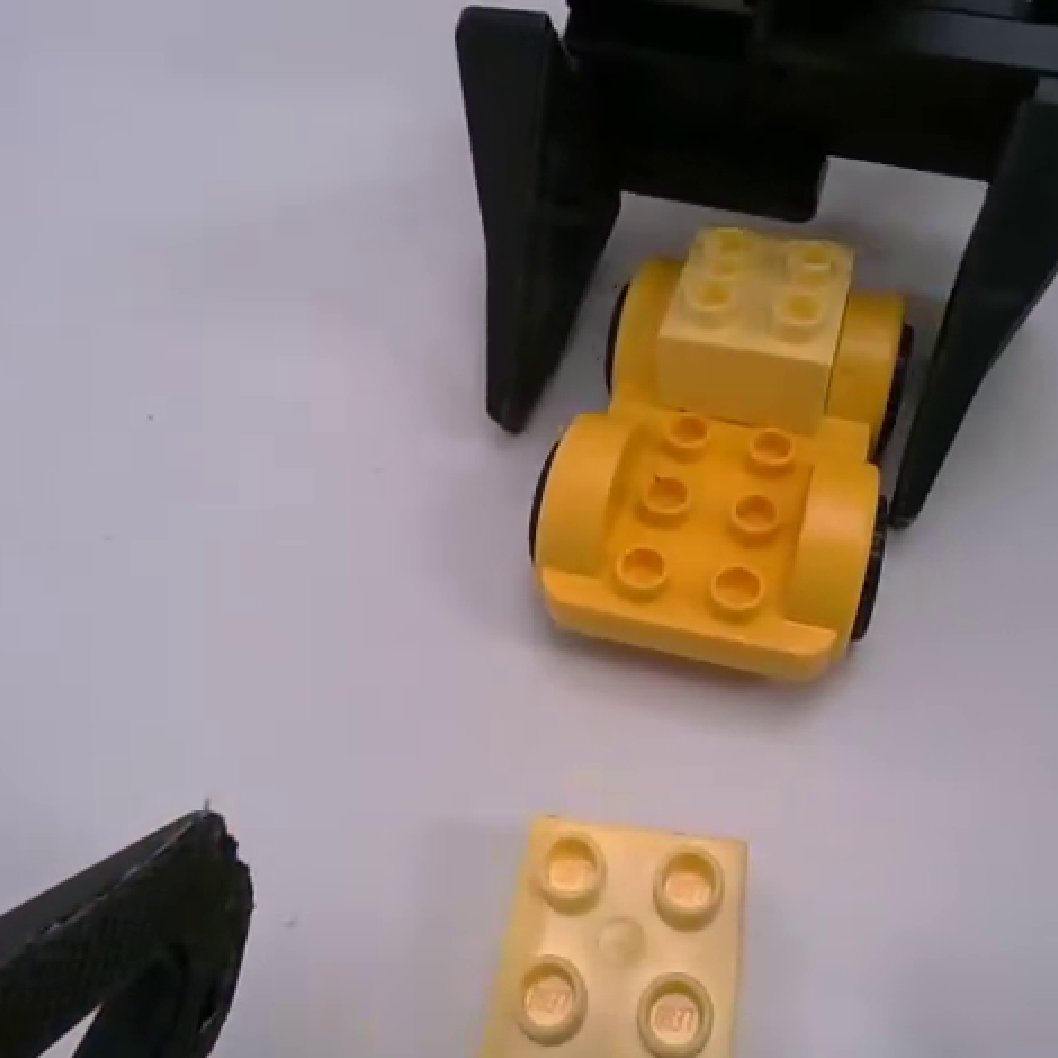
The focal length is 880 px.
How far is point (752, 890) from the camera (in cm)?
14.1
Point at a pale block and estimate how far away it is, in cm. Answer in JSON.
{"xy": [752, 338], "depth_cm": 16.0}
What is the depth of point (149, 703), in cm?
15.9
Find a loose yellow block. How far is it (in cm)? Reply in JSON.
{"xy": [617, 957], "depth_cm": 11.5}
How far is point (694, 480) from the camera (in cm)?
15.9
